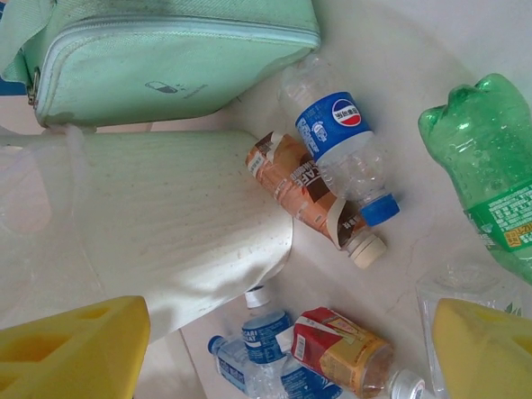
distance, fingertips to the green soda bottle = 0.162 m
the bag seen at (109,48) alignment move from the tool axis = 0.120 m left and 0.050 m up
forward distance from the gripper tips along the approach axis to the bag seen at (109,48) = 0.179 m
